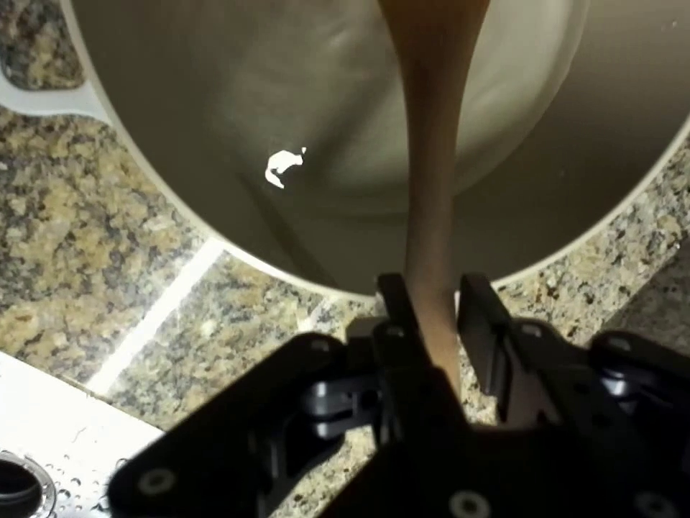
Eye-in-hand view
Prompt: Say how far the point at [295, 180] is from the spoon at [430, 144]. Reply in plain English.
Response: It comes to 4.9 inches.

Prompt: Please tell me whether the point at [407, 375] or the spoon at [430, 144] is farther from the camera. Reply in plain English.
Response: The spoon at [430, 144] is more distant.

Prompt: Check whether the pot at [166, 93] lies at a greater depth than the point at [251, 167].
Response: no

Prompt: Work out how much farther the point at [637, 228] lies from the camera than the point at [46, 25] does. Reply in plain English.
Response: I'd say 4.8 inches.

